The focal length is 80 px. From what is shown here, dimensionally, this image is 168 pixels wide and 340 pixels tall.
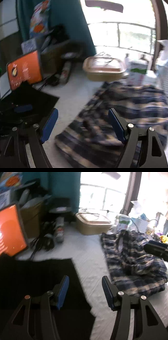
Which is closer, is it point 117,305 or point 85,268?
point 117,305

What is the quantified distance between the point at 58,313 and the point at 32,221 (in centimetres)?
28.2

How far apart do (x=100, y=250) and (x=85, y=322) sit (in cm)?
22.1

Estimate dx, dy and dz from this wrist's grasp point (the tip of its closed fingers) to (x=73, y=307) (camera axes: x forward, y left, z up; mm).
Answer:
(6, 23, -66)

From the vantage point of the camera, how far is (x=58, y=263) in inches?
8.24

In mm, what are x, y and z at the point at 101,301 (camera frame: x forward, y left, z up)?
(154, -39, -102)

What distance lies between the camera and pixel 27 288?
0.465 feet

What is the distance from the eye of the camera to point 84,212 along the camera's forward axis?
34.2 centimetres

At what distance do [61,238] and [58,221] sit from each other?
65 millimetres

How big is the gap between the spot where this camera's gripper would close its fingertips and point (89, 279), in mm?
65

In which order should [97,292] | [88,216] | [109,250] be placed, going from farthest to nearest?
[88,216], [109,250], [97,292]

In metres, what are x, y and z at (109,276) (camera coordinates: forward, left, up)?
(0.199, -0.067, -0.054)

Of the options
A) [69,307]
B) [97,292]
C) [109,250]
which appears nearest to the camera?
[69,307]

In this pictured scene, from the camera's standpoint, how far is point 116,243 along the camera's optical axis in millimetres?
285

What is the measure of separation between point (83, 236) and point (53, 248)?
0.430ft

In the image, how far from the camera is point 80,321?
0.12m

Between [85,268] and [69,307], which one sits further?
[85,268]

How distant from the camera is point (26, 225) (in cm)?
20.6

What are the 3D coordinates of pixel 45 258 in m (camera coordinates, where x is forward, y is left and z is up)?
(0.219, 0.114, -0.009)

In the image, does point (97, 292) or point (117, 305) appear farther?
point (97, 292)

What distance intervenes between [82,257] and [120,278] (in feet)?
0.41

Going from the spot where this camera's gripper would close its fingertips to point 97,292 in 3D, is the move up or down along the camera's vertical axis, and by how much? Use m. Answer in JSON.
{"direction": "down", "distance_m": 0.047}

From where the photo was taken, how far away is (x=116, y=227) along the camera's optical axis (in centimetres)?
33.9

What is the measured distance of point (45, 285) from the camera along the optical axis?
0.518ft

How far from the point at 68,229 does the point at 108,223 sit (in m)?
0.19

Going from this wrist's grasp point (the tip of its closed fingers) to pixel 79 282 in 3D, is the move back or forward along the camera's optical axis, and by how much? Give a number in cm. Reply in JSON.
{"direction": "forward", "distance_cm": 5.0}

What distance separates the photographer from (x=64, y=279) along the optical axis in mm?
105
